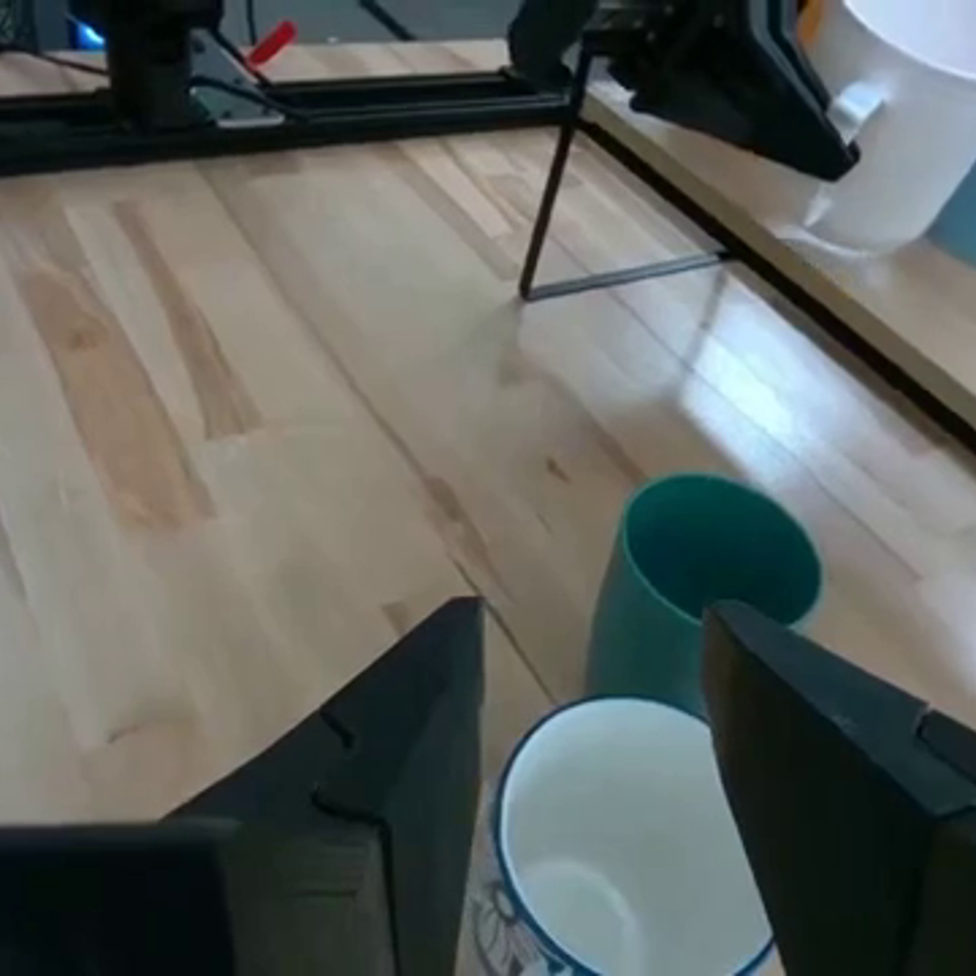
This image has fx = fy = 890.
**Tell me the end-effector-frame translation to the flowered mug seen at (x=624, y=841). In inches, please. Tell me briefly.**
Shift 0.6 inches to the right, 4.9 inches down and 3.9 inches forward.

